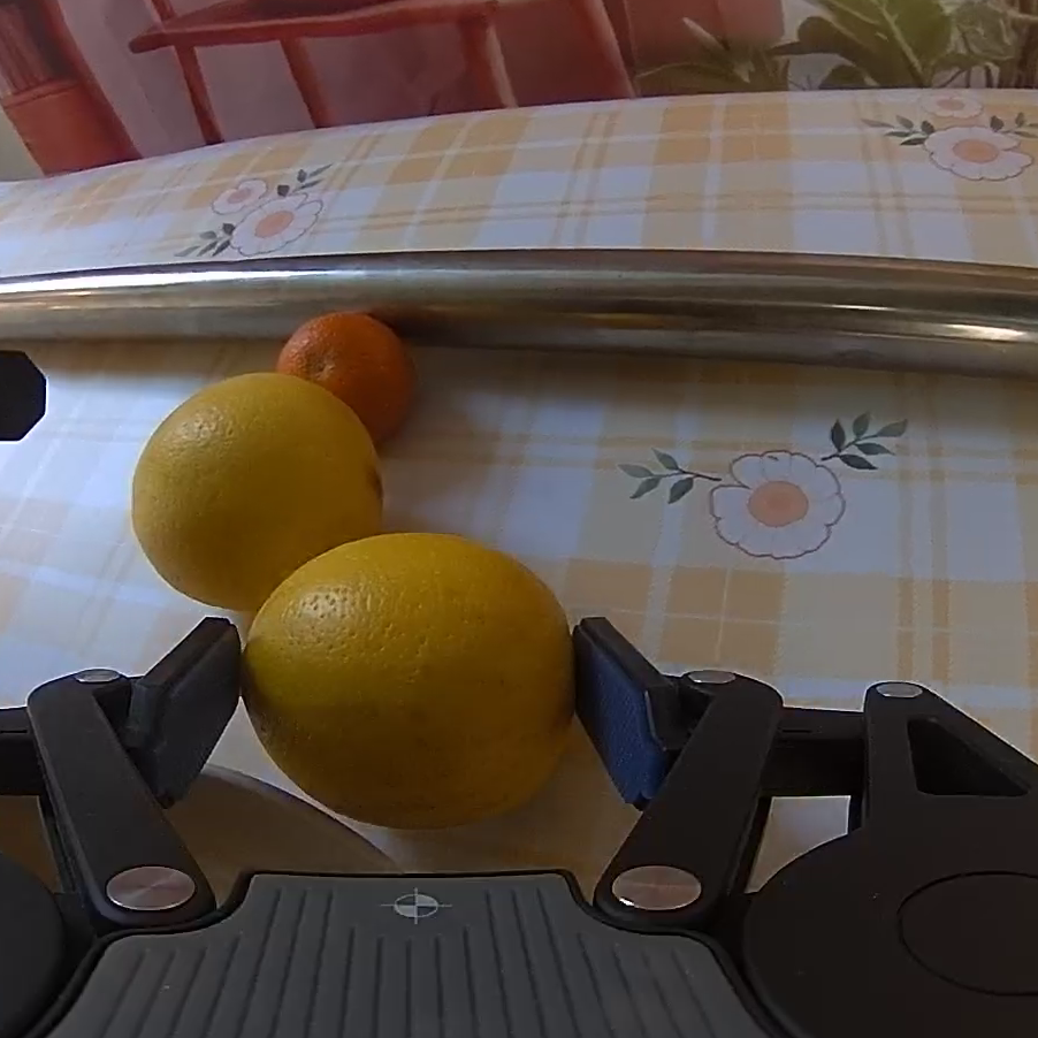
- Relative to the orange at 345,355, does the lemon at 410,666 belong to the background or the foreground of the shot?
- the foreground
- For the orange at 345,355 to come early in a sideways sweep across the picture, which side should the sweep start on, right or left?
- left
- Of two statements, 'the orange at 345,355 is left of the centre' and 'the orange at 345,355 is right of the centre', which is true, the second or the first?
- the first
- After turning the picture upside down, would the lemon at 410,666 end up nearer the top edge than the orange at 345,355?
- yes
